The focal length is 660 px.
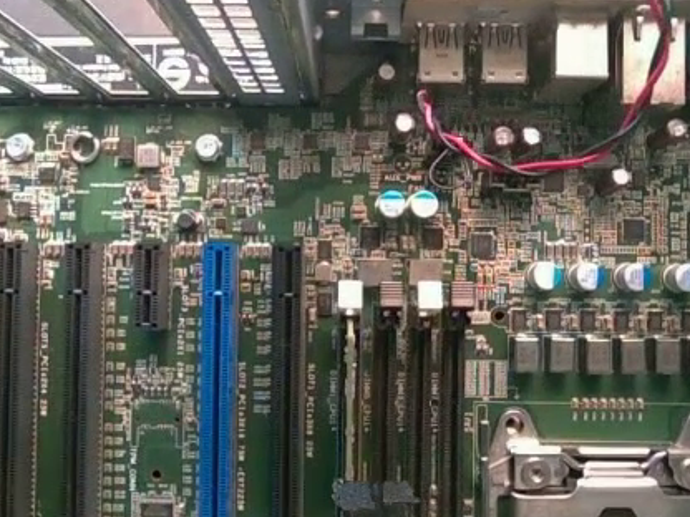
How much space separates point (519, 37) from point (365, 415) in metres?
0.119

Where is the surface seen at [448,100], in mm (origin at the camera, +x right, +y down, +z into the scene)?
(32, -49, 200)

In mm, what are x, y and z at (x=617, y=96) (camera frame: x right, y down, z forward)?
(73, -43, 174)

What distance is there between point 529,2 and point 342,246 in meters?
0.086

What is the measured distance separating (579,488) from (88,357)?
0.149 m

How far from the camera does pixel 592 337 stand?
196 mm

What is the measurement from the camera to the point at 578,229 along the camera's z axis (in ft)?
0.655

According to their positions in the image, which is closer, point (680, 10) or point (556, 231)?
point (680, 10)

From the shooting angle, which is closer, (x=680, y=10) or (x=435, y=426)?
(x=680, y=10)

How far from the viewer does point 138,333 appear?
0.201 metres

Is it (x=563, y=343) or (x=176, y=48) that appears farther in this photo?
(x=563, y=343)

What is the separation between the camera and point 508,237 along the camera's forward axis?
7.87 inches

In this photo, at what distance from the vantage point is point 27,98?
0.198m

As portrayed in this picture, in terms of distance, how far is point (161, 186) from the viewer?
202 mm

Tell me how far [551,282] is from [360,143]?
0.071 m

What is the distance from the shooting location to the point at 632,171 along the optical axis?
20.0 centimetres

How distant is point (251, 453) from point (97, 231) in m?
0.083

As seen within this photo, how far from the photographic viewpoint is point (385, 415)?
0.197m

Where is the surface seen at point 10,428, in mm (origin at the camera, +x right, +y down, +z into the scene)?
(-98, 50, 190)

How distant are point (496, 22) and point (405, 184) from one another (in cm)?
5.3

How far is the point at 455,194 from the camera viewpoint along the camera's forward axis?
0.657 ft
